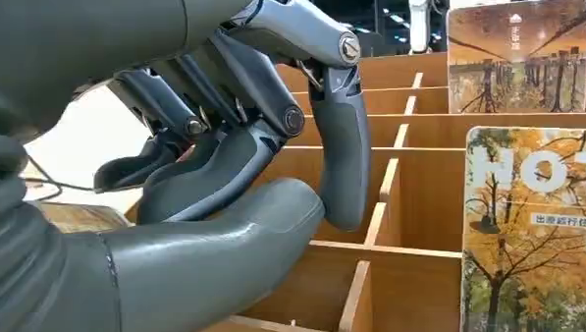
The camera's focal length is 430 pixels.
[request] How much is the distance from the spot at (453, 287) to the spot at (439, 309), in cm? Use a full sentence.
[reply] distance from the spot at (453, 287) to the spot at (439, 309) is roughly 0.9 cm
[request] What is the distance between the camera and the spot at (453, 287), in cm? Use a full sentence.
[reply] Along the camera's viewing axis, the spot at (453, 287) is 11.6 cm out.
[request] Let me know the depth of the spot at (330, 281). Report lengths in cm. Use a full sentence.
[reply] In this image, the depth of the spot at (330, 281) is roughly 13.0 cm.
